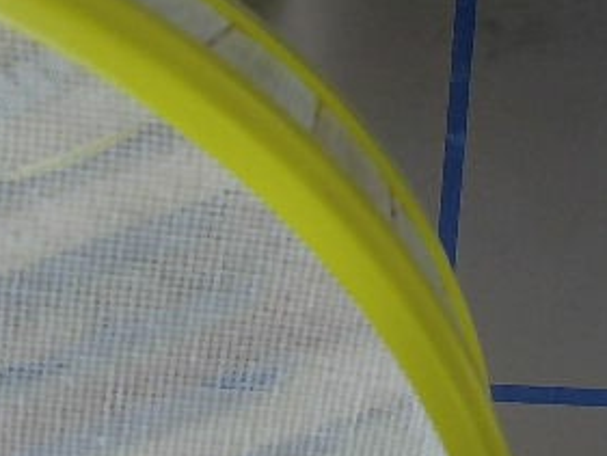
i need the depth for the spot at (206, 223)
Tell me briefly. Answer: Roughly 15.4 centimeters.
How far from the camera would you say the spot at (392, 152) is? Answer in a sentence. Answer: I'd say 49.9 centimeters.
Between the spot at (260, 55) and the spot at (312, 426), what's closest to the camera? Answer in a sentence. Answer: The nearer one is the spot at (260, 55).
